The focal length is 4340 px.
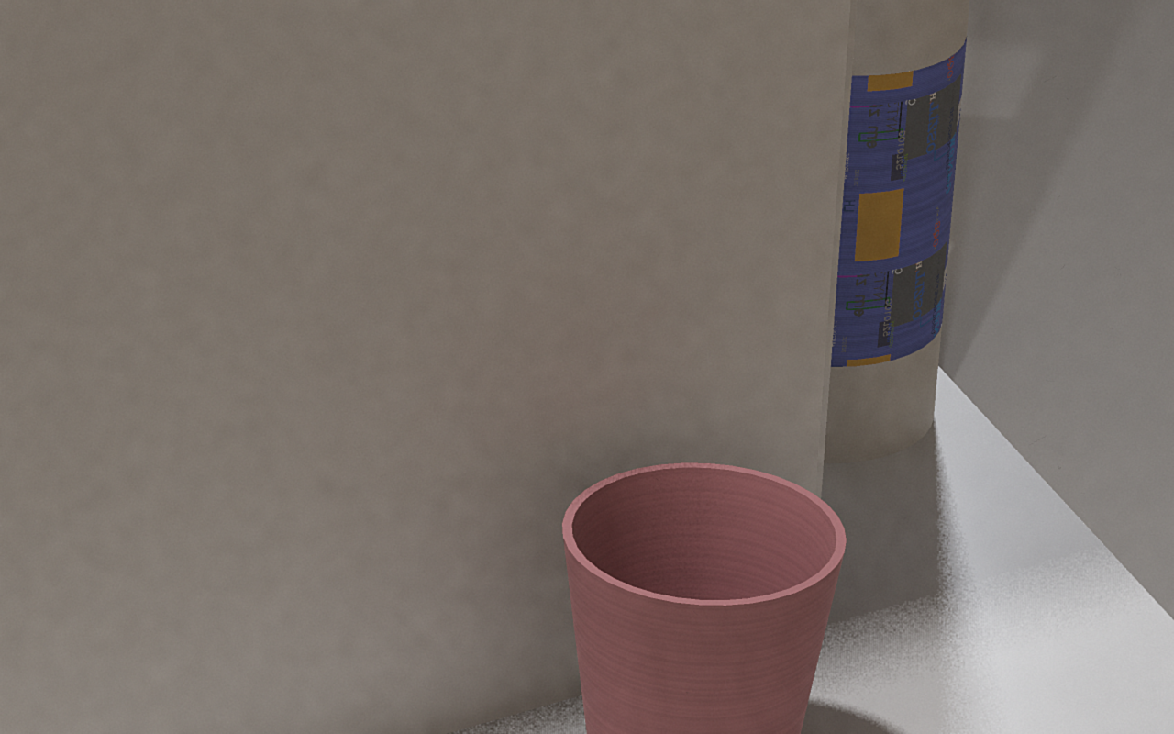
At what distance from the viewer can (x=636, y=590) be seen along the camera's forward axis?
1.319m

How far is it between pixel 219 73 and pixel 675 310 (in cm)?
19.9

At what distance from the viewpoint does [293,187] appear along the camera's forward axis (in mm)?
1294

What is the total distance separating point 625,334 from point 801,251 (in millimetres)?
67

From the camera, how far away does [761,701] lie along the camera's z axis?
1.341 m

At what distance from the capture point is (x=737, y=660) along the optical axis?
1327 mm

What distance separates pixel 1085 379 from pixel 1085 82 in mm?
621

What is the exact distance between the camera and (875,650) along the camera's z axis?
147.5cm

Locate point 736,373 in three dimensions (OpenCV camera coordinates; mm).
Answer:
(49, 2, 1418)

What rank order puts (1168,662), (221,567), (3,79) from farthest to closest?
(1168,662)
(221,567)
(3,79)

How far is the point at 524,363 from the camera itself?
4.492ft

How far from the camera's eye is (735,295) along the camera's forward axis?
4.603ft

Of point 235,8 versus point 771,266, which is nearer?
point 235,8

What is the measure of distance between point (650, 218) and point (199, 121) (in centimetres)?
17.1

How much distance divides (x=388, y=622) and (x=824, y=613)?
0.468 feet

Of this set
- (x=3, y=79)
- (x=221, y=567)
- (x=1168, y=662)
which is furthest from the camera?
(x=1168, y=662)

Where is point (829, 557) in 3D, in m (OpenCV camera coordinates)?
(0.076, 0.060, 1.358)

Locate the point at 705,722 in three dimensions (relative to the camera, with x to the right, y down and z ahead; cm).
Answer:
(3.7, 11.0, 134.0)

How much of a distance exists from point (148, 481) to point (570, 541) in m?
0.133

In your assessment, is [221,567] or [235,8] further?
[221,567]

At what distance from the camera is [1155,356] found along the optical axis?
3698 millimetres

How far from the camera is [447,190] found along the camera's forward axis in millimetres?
1324

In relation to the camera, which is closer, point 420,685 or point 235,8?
point 235,8
